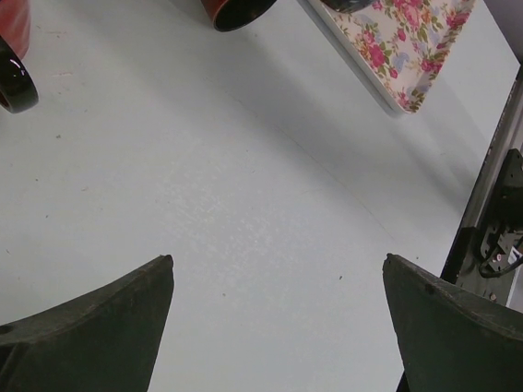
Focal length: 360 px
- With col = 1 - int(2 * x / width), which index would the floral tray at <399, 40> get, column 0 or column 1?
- column 0
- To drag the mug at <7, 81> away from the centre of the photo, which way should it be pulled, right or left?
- left
